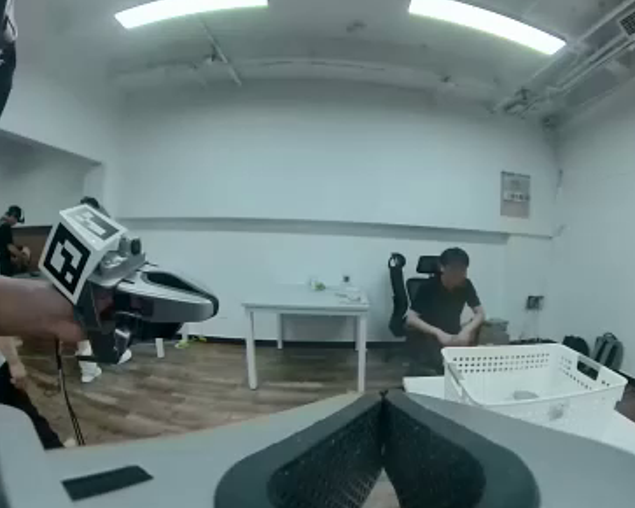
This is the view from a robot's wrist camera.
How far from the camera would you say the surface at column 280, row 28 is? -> Around 2.23 m.
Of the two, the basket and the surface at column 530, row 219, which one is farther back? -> The surface at column 530, row 219.
